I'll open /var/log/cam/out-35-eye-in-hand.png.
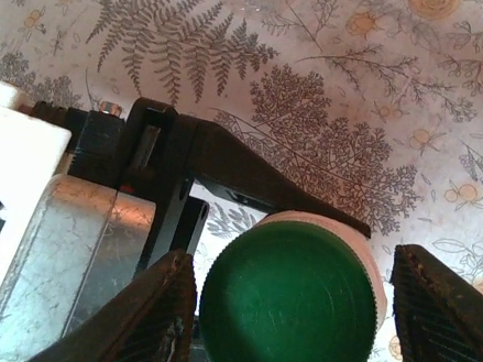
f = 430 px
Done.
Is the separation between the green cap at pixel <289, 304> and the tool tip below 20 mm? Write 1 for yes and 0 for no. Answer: 1
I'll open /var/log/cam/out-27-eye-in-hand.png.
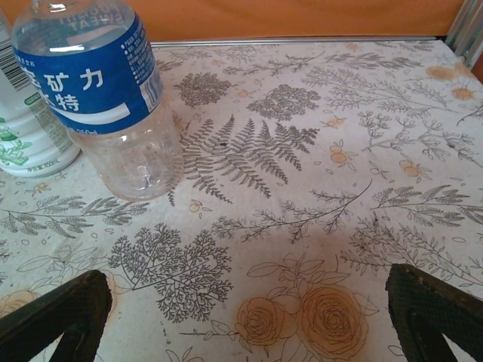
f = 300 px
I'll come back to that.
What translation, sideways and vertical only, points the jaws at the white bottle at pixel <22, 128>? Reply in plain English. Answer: Before approaching the white bottle at pixel <22, 128>, the arm must first move 155 mm left and 15 mm up.
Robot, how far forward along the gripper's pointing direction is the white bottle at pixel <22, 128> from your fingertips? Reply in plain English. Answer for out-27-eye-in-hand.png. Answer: The fingertips would draw even with the white bottle at pixel <22, 128> after a forward move of 125 mm.
